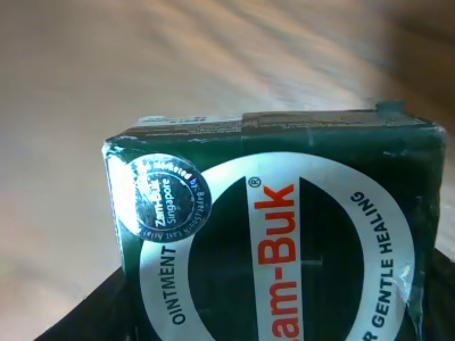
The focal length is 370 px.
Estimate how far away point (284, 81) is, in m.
0.164
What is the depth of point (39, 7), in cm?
22.7
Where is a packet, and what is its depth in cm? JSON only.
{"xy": [274, 204], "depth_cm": 6.6}
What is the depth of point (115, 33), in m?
0.203
